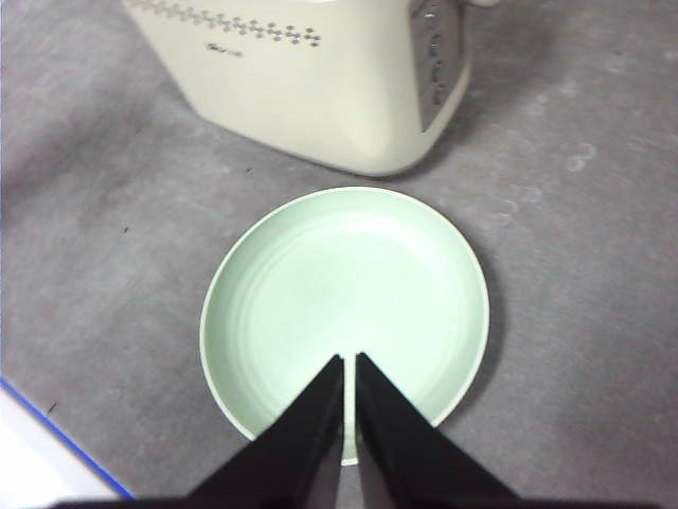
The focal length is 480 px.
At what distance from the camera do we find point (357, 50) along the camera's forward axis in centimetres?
28.1

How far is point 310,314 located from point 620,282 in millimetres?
215

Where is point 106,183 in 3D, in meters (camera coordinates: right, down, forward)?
(-0.236, -0.068, 0.470)

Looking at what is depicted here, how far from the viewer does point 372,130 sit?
13.42 inches

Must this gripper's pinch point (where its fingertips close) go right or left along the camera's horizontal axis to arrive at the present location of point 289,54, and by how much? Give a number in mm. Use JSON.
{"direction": "left", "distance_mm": 37}

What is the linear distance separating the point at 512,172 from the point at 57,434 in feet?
1.306

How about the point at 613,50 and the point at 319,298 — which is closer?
the point at 319,298

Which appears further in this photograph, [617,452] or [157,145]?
[157,145]

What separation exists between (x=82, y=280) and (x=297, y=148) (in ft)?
0.718

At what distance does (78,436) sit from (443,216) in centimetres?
31.7

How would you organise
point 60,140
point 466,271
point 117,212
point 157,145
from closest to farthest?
point 466,271
point 117,212
point 157,145
point 60,140

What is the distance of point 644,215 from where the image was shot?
34.2cm

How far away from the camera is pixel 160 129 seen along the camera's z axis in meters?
0.493

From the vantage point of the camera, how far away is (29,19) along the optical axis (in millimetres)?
664

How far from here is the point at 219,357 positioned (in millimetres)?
336

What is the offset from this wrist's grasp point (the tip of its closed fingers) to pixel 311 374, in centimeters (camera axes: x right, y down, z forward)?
(-2.6, 5.5, 20.9)

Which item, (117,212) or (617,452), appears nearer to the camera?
(617,452)

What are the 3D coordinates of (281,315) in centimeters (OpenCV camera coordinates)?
(-5.0, 4.7, 35.7)

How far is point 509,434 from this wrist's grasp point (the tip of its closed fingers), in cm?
21.1

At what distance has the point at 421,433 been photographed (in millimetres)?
82

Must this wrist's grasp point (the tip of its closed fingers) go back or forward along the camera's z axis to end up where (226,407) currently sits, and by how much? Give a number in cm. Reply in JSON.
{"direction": "forward", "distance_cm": 18.9}

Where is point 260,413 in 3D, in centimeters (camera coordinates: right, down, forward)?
(-5.8, 10.6, 31.8)

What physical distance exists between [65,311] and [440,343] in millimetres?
312

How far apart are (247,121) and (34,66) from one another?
383mm

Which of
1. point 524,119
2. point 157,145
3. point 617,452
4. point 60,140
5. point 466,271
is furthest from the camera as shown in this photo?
point 60,140

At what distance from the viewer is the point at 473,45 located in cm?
46.0

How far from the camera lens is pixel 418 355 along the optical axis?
1.060ft
